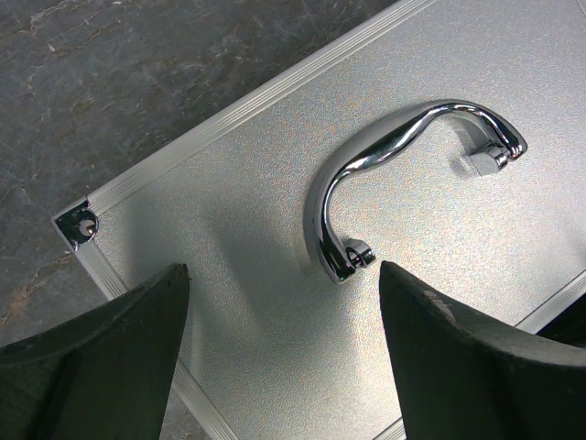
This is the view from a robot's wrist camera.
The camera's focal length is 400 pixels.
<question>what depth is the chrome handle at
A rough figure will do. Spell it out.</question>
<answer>sixteen centimetres</answer>
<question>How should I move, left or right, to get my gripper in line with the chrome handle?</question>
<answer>right</answer>
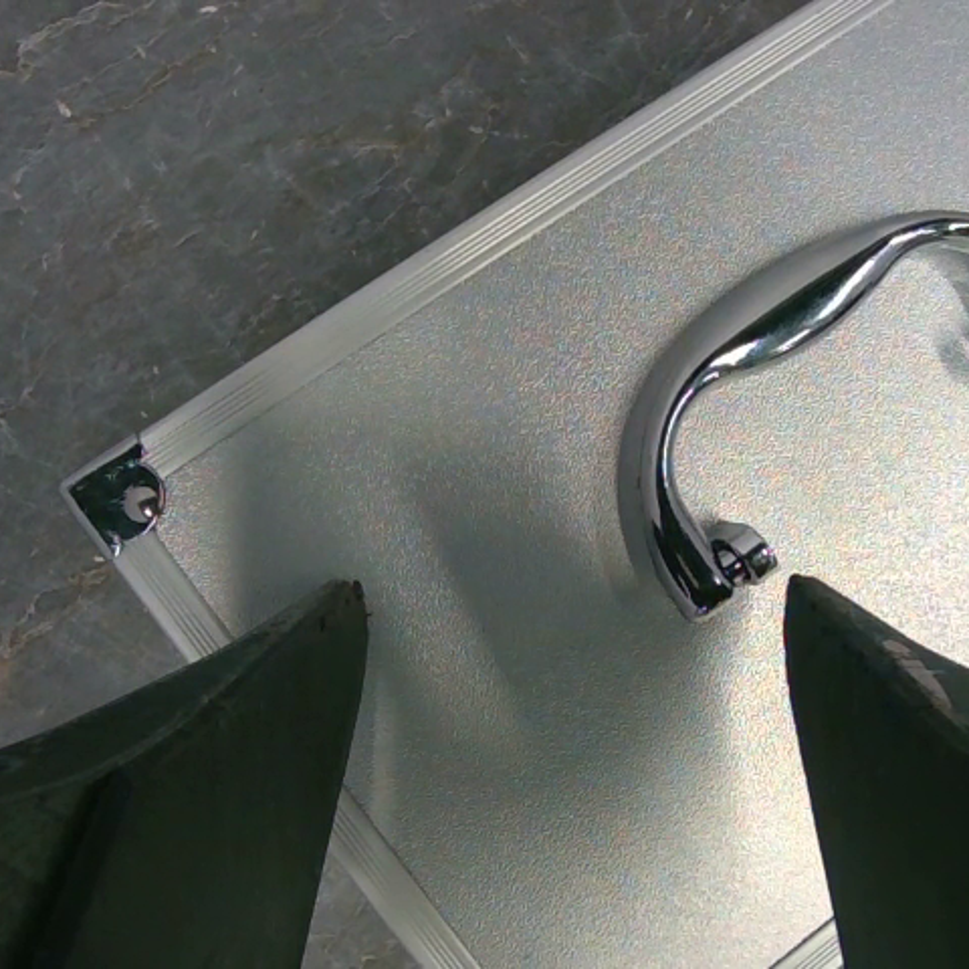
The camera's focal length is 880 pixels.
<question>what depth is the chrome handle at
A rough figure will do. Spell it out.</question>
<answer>sixteen centimetres</answer>
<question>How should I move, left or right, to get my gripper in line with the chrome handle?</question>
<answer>right</answer>
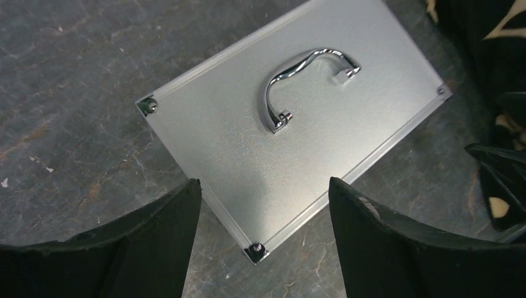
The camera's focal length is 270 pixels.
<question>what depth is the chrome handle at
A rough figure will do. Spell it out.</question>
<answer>twenty-two centimetres</answer>
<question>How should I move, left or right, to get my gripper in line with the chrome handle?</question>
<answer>right</answer>
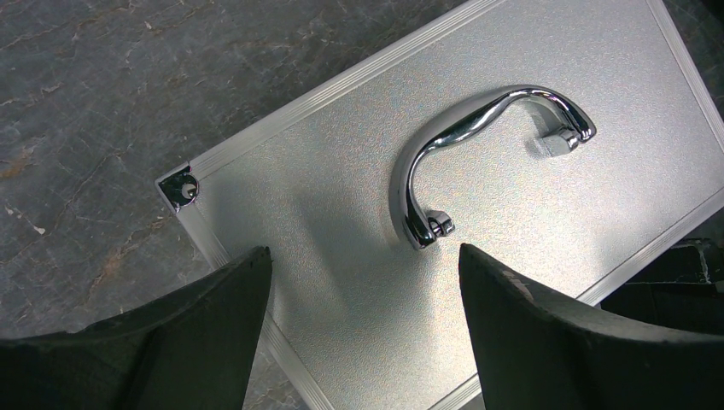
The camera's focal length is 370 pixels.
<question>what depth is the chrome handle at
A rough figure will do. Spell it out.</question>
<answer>fifteen centimetres</answer>
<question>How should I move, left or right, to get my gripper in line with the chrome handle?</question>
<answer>right</answer>
